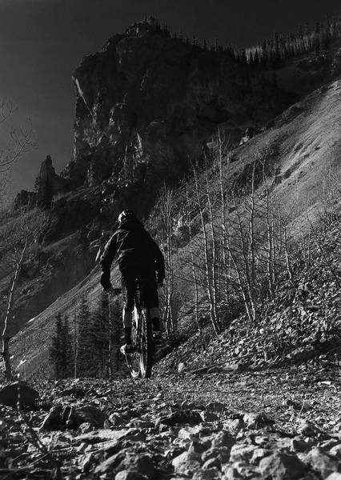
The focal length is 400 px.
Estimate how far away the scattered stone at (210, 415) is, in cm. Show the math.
Endpoints: (199, 415), (218, 417)
Physical span ≈ 12.7 cm
Apparent span = sqrt((218 - 199)^2 + (417 - 415)^2) = 19 px
Depth = focal length * physical span / apparent span = 400 * 12.7 / 19 = 267.4 cm
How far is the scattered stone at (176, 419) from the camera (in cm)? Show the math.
Endpoints: (156, 422), (201, 418)
Physical span ≈ 29.6 cm
Apparent span = sqrt((201 - 156)^2 + (422 - 418)^2) = 45 px
Depth = focal length * physical span / apparent span = 400 * 29.6 / 45 = 263.1 cm
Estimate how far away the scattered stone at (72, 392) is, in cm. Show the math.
Endpoints: (61, 391), (85, 393)
Physical span ≈ 29.6 cm
Apparent span = sqrt((85 - 61)^2 + (393 - 391)^2) = 24 px
Depth = focal length * physical span / apparent span = 400 * 29.6 / 24 = 493.3 cm
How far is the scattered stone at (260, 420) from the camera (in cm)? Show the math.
Endpoints: (243, 420), (274, 421)
Physical span ≈ 19.2 cm
Apparent span = sqrt((274 - 243)^2 + (421 - 420)^2) = 31 px
Depth = focal length * physical span / apparent span = 400 * 19.2 / 31 = 247.7 cm
